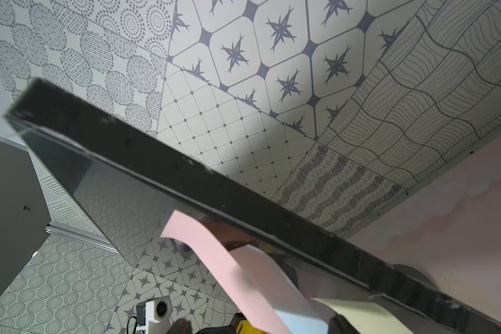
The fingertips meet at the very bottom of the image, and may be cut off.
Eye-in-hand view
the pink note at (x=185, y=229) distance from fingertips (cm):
5.0
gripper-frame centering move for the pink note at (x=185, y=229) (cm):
left by 3.2, up by 3.0
